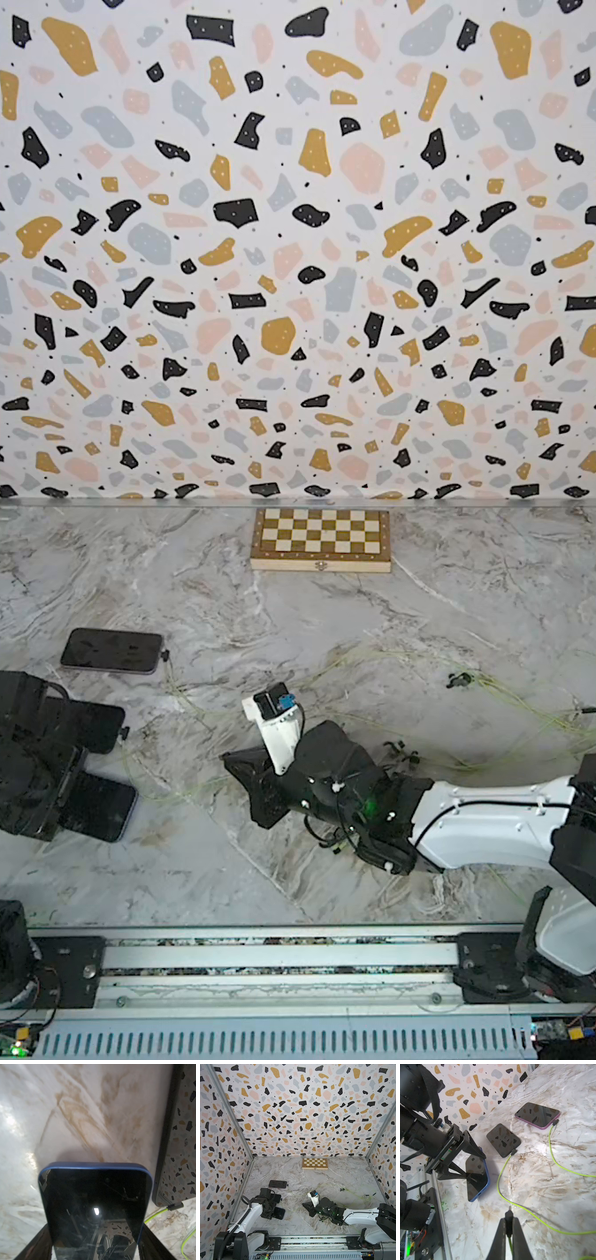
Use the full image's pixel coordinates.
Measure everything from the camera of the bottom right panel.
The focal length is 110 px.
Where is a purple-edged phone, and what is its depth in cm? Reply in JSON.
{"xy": [538, 1114], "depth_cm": 33.5}
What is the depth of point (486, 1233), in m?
0.216
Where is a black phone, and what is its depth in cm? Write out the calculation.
Position in the image: (503, 1140)
Edge pixels: (495, 1149), (512, 1132)
Apparent size = √((512 − 495)² + (1149 − 1132)²) = 24 px
Real size ≈ 7.2 cm
Depth = focal length × real size / apparent size = 110 × 7.2 / 24 = 33.0 cm
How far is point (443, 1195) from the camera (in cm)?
34.2
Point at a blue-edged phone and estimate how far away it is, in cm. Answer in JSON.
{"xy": [477, 1180], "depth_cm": 26.6}
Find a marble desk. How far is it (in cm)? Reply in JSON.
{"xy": [592, 1149], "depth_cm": 21.4}
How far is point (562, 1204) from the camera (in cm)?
18.5
